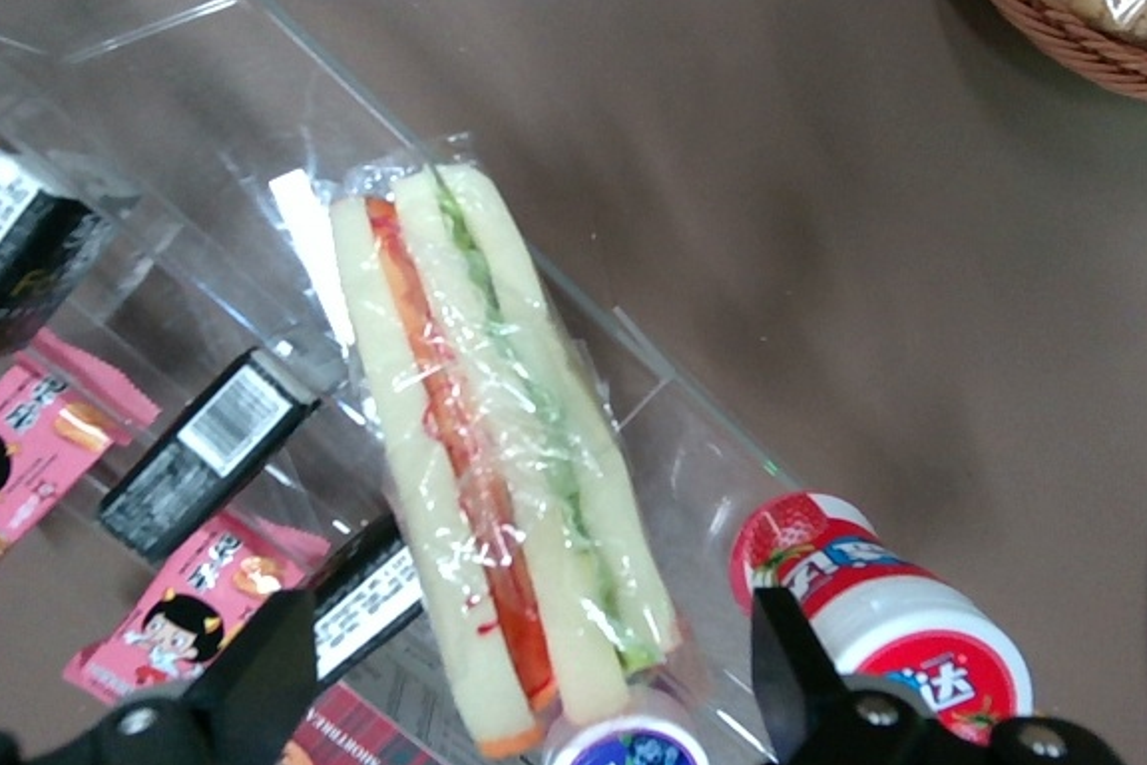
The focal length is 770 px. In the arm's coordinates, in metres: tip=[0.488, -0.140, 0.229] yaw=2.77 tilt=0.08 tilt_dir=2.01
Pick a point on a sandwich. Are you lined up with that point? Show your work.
Sandwich: pixel (490, 493)
Spot straight below the gripper: (540, 597)
Error right in the image ≈ -0.009 m
Error up in the image ≈ 0.019 m
Image right, in the arm's axes = (cos(yaw), sin(yaw)) = (cos(2.77), sin(2.77)) = (-0.932, 0.363)
Image up, in the arm's axes = (-sin(yaw), cos(yaw)) = (-0.363, -0.932)
Move = error right × image right + error up × image up = -0.009 × (-0.932, 0.363) + 0.019 × (-0.363, -0.932) = (0.001, -0.021) m
Goal = tip + move = (0.488, -0.140) + (0.001, -0.021) = (0.489, -0.161) m
Length of the move = √(0.001² + (-0.021)²) = 0.021 m
Lined up (within 0.02 m)? 0.021 ≥ 0.02, so no
